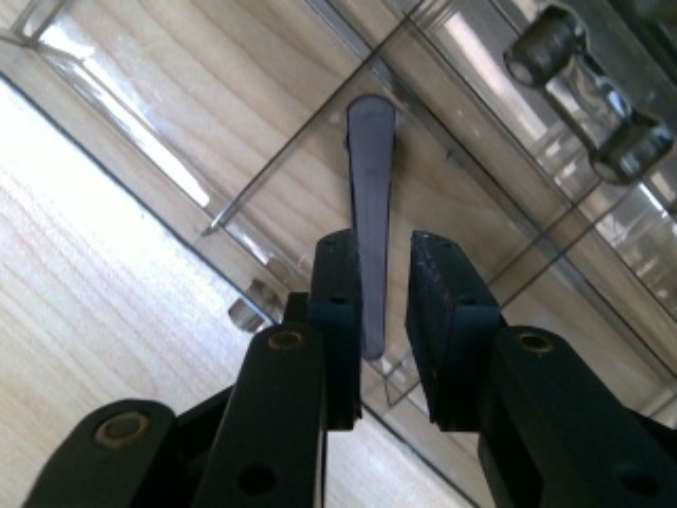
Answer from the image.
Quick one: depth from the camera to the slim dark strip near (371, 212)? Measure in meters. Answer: Approx. 0.119 meters
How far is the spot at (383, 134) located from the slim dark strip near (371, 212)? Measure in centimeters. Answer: Approx. 2.2 centimeters
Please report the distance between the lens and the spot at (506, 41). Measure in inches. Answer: Approx. 5.0 inches
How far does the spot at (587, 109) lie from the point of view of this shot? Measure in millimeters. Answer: Approx. 83 millimeters
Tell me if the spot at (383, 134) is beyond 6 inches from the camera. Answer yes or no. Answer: No
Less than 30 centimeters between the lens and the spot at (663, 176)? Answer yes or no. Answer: Yes
